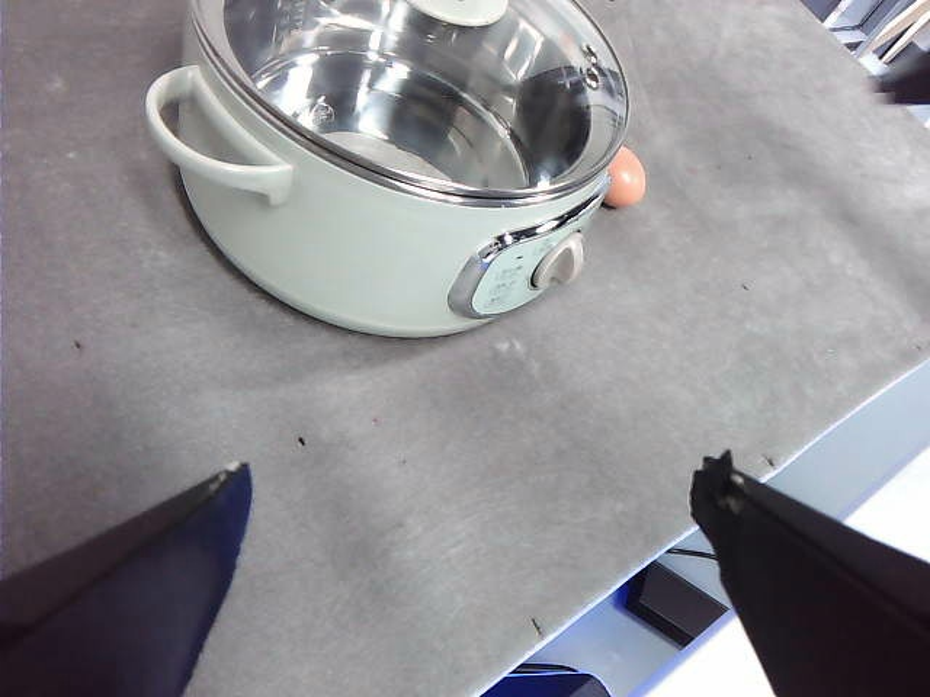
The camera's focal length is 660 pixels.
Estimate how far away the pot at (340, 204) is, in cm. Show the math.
Physical size ≈ 20.7 cm
Edge pixels: (180, 168), (605, 168)
Size in the image = 605 − 180 = 425 px
Depth = focal length × physical size ÷ size in the image = 660 × 20.7 ÷ 425 = 32.1 cm
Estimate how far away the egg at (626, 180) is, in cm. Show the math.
Physical size ≈ 4.6 cm
Edge pixels: (624, 205), (629, 150)
Size in the image = √((629 − 624)² + (205 − 150)²) = 55 px
Depth = focal length × physical size ÷ size in the image = 660 × 4.6 ÷ 55 = 55.2 cm
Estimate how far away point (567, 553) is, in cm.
37.6
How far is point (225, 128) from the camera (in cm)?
29.8
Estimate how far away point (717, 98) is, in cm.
71.4
